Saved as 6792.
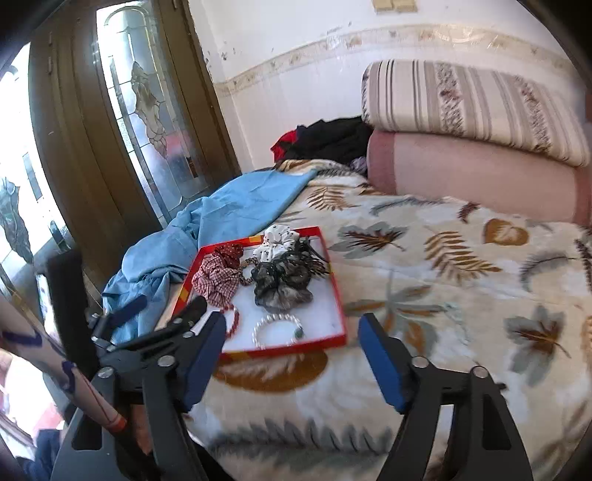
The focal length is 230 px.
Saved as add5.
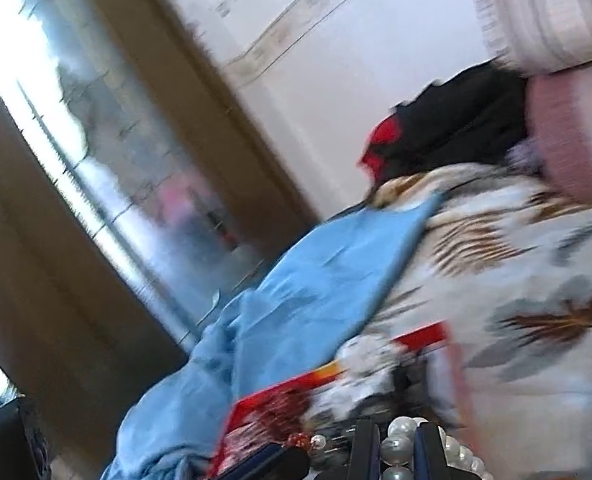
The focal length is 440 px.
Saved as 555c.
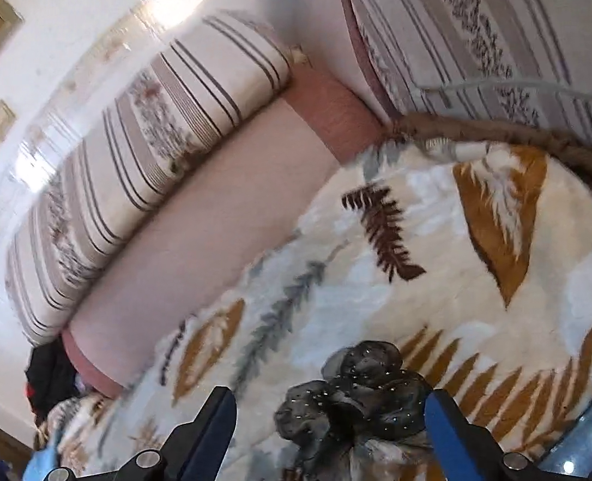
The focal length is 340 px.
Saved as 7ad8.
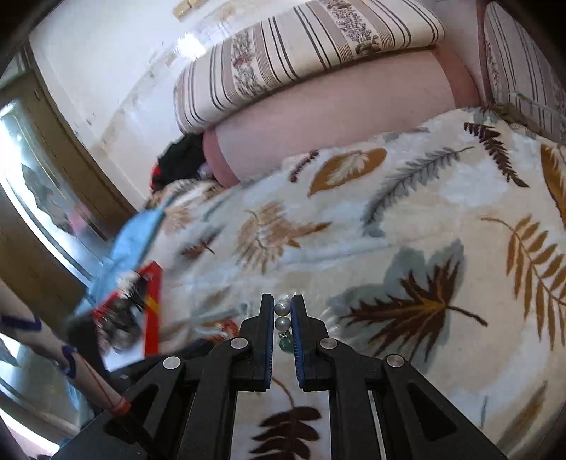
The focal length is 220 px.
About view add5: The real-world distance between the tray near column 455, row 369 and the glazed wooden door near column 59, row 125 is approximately 116.7 cm.
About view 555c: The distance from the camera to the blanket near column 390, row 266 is 29.6 cm.
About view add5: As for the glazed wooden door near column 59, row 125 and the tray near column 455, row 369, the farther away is the glazed wooden door.
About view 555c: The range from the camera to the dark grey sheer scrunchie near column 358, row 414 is 16.0 cm.
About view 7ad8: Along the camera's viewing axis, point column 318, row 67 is 33.9 cm out.
